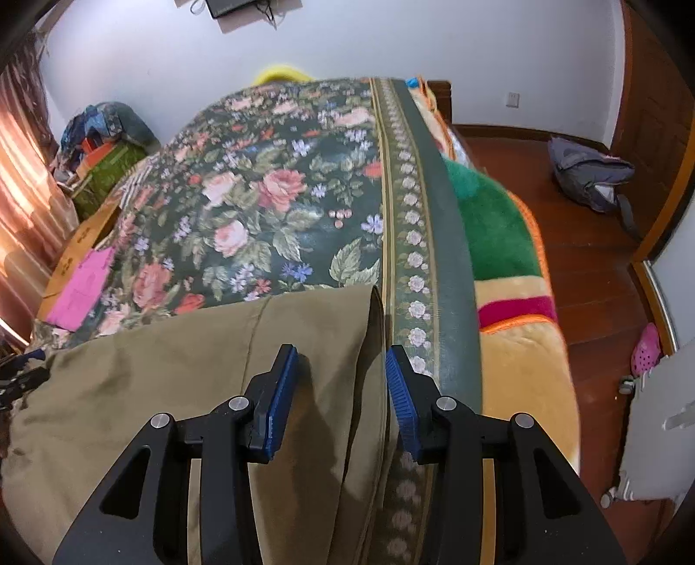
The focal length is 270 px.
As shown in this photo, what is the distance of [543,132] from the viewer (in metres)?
1.068

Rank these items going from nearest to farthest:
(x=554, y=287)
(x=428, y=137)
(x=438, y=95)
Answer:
(x=428, y=137) → (x=438, y=95) → (x=554, y=287)

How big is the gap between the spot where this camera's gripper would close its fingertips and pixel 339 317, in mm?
23

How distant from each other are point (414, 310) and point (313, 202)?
128 mm

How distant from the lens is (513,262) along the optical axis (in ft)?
0.628

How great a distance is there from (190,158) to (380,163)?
1.396ft

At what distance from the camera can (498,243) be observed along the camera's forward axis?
19.7cm

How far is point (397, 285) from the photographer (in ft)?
0.593

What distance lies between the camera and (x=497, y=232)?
0.658ft

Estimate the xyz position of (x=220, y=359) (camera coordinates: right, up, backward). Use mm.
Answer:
(-66, -40, -136)

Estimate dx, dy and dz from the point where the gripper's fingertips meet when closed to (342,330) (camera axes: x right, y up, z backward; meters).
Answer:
(0.000, 0.016, -0.001)

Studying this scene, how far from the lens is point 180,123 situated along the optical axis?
1.169 metres

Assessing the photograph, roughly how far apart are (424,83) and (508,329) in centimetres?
74.7

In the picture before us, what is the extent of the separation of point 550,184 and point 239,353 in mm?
1396

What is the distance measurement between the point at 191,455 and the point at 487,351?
0.168 meters

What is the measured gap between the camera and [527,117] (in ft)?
3.401

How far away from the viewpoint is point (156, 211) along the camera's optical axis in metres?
0.266

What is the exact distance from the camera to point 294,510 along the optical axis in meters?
0.087

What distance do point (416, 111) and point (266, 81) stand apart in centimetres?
120.1

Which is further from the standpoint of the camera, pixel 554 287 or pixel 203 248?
pixel 554 287

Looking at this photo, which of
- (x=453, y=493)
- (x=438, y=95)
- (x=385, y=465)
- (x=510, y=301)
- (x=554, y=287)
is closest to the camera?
(x=453, y=493)

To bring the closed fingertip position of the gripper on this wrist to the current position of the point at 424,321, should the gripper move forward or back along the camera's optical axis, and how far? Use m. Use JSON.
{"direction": "forward", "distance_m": 0.035}

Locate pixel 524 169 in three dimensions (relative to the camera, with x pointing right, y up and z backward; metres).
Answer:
(0.909, 0.584, -0.990)

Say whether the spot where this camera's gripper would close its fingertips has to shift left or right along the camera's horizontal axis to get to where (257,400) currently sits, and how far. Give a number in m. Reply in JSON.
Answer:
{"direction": "left", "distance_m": 0.028}

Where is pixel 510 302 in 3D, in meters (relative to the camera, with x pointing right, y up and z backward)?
(0.133, -0.011, -0.178)

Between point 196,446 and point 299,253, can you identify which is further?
point 299,253
